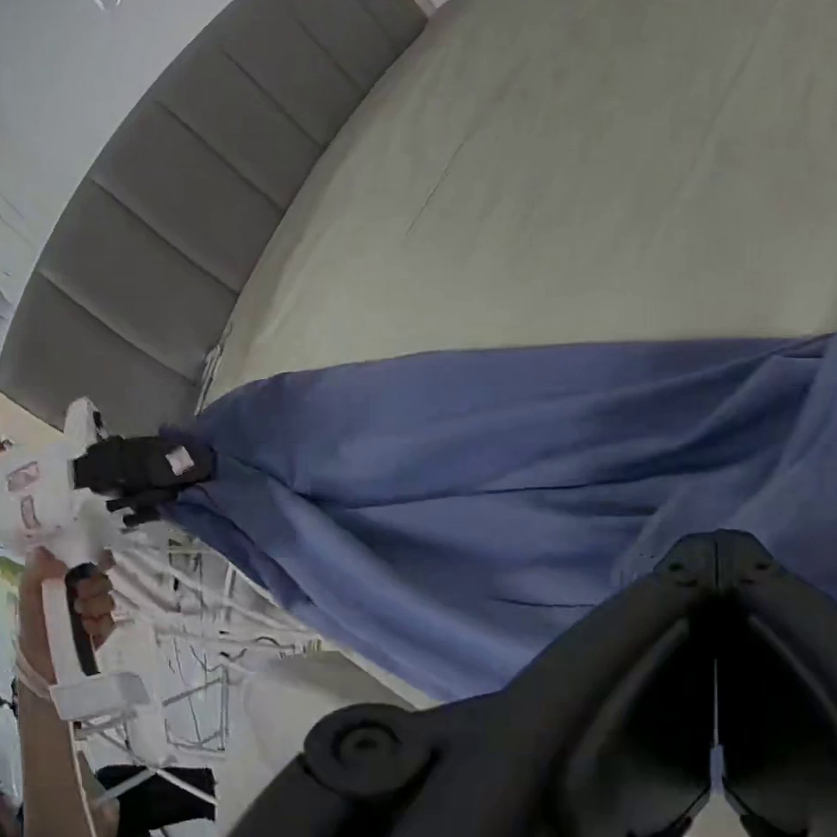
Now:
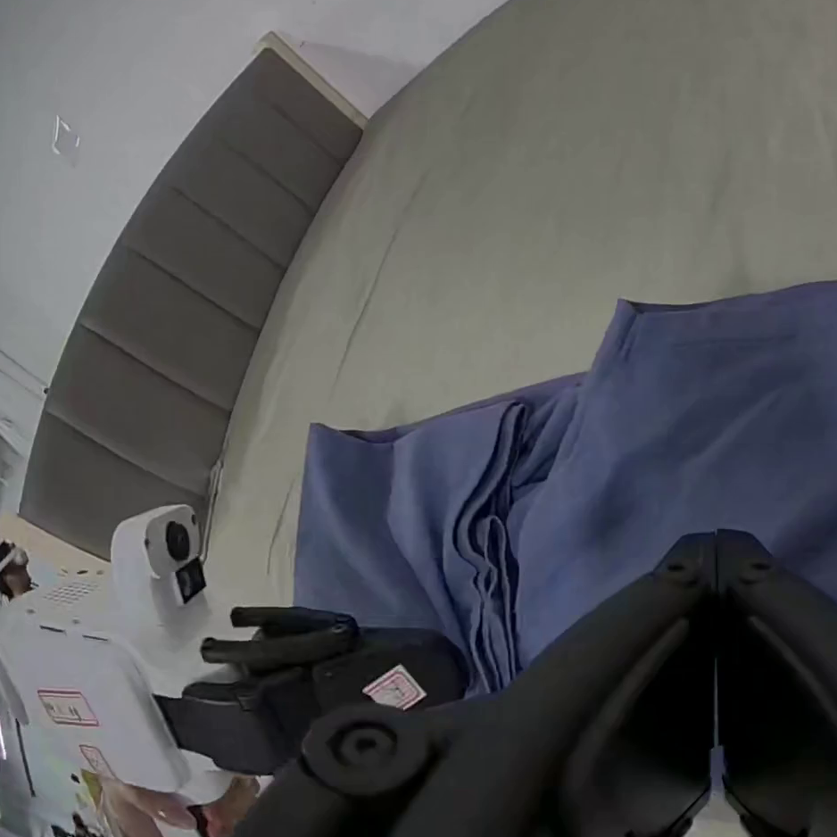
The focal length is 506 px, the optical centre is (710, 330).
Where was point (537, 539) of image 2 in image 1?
hidden
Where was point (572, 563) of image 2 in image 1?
hidden
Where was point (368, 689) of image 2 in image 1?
hidden
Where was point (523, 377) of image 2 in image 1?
[677, 327]
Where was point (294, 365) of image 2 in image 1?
[328, 255]
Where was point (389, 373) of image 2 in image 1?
[464, 285]
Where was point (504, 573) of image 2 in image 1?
hidden
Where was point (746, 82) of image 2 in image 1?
out of view
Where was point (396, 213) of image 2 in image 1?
[478, 105]
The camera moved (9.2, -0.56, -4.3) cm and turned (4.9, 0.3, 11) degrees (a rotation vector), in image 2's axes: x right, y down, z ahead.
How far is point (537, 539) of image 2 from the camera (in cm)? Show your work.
Match in image 1: hidden, so can't triangulate
Depth ≈ 19.0 cm
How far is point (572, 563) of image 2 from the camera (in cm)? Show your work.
Match in image 1: hidden, so can't triangulate
Depth ≈ 17.8 cm
